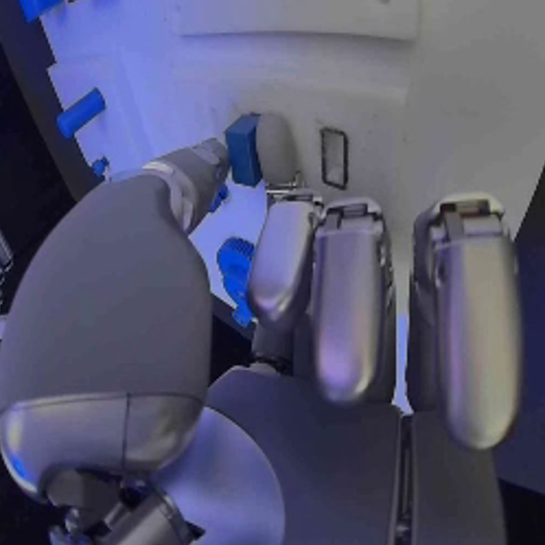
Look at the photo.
The surface at column 456, row 44 and the surface at column 187, row 97: which of them is farther from the lens? Answer in JSON.
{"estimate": "surface at column 187, row 97"}

Along the viewing direction, how far away is the surface at column 456, row 184 (cm)? Answer in JSON.
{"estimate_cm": 9.8}

Tell me the distance from the camera to the surface at column 191, row 40. Report lengths in cm. Answer in JSON.
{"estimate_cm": 12.3}

What's the depth of the small blue peg @ column 244, row 143 in this frame (cm)? Answer in JSON.
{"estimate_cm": 11.6}

hey which is further back, the surface at column 184, row 134 or the surface at column 491, row 55
Answer in JSON.
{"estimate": "surface at column 184, row 134"}

Under 9 cm from the camera, the surface at column 66, row 75? Answer in JSON.
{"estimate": false}

